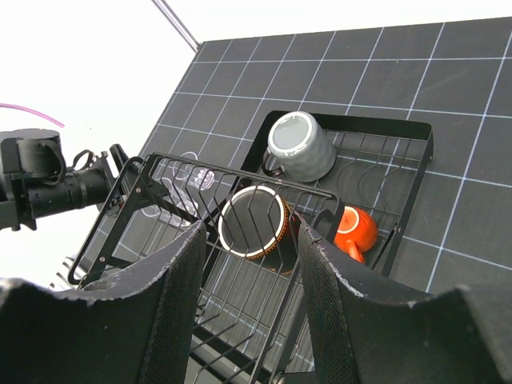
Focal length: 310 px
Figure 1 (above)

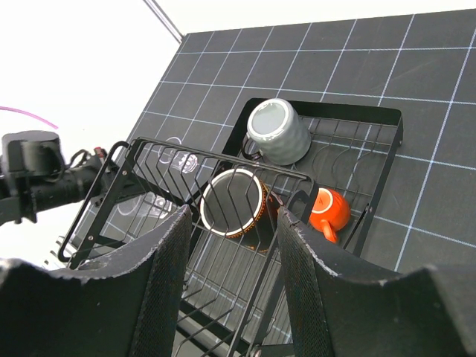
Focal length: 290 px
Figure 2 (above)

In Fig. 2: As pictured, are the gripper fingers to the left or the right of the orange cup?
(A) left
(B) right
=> (A)
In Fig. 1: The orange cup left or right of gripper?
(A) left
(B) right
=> (B)
